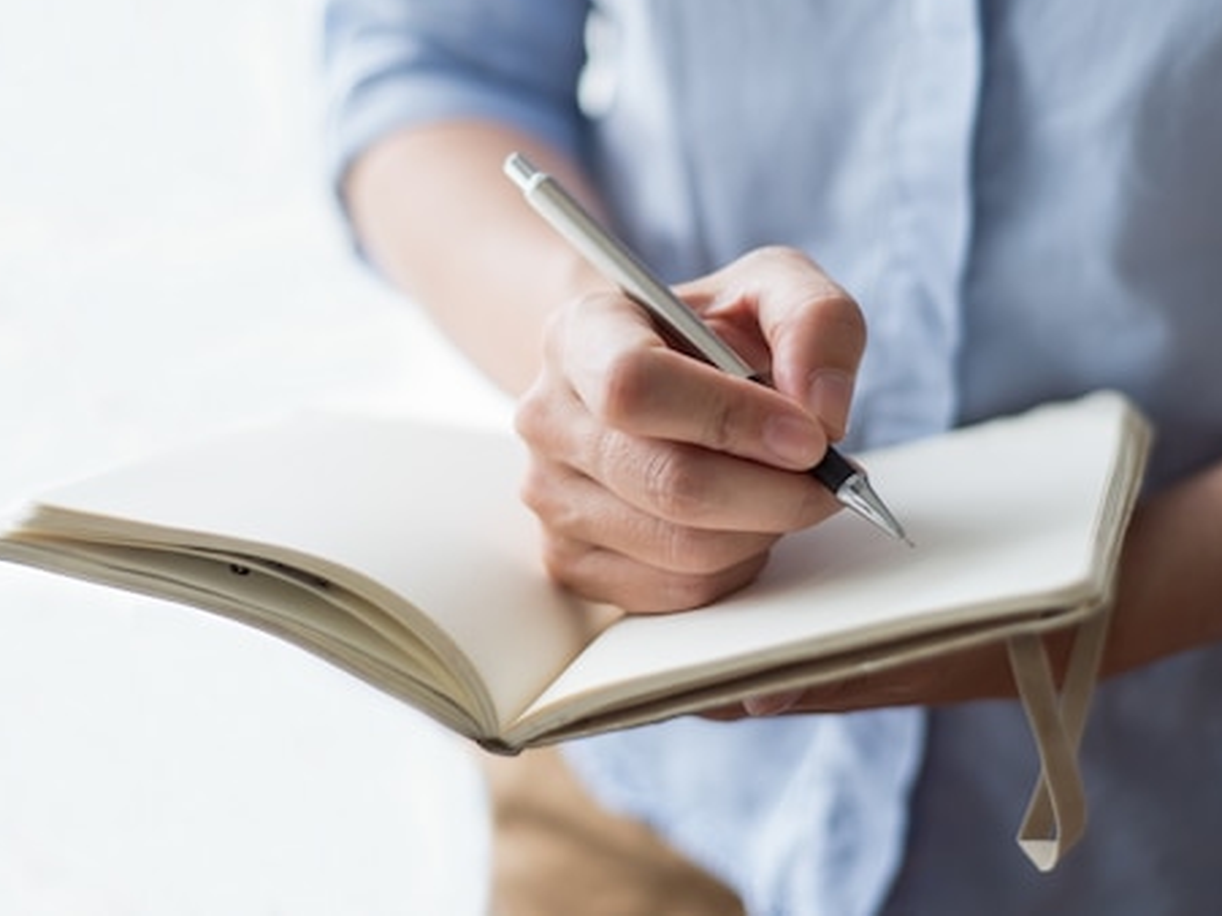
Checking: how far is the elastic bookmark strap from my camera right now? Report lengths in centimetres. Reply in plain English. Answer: Depth: 55 centimeters.
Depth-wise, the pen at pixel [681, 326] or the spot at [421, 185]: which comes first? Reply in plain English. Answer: That's the pen at pixel [681, 326].
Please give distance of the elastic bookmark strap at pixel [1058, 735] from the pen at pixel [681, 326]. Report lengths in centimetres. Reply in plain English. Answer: Just about 13 centimeters.
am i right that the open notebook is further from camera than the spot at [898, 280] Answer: no
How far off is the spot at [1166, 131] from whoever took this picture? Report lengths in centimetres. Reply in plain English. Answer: Approximately 65 centimeters.
